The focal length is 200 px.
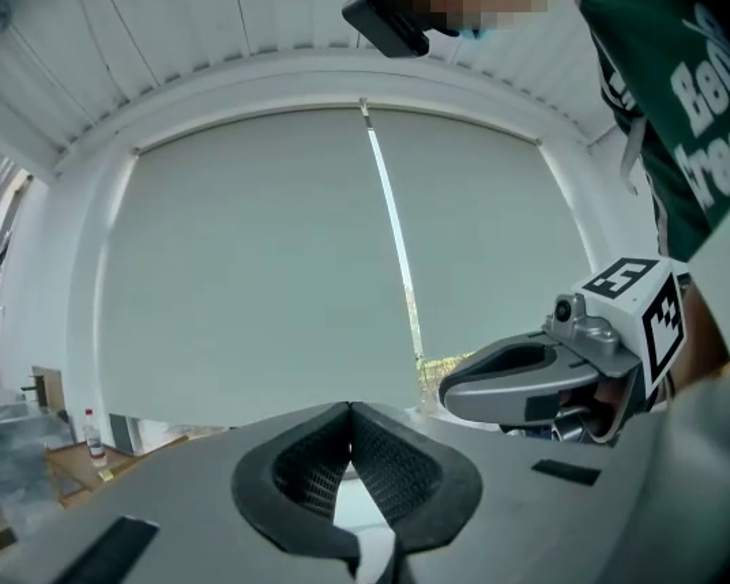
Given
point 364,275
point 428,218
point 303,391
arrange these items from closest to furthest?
point 303,391, point 364,275, point 428,218

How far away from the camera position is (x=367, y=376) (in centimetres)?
89.6

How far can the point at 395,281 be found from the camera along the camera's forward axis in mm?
1036

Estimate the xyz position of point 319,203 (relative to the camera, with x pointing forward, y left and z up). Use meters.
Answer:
(1.075, 0.248, 0.495)

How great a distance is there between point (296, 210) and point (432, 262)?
31.35 inches

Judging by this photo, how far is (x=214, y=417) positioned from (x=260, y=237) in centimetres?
93.7

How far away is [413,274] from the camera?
1.066m

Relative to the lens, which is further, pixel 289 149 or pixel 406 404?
pixel 289 149

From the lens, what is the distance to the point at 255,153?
43.58 inches

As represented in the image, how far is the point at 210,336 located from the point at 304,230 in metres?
0.722

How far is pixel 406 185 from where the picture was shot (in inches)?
47.17

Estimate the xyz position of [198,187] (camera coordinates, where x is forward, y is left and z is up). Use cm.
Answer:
(99.8, 105.2, 69.3)

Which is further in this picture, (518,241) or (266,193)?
(518,241)

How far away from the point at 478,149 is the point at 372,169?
103.8cm

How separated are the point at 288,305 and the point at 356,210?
63.2cm

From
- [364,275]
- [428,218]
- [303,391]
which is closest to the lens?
[303,391]

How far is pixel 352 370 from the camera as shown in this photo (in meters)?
0.892

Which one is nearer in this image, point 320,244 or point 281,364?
point 281,364

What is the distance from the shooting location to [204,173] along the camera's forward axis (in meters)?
1.026

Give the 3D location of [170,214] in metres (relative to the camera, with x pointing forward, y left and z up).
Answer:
(0.929, 1.201, 0.509)

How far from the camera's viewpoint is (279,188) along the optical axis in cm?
106.5

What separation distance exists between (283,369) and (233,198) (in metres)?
1.014

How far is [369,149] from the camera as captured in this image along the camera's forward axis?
4.027 feet
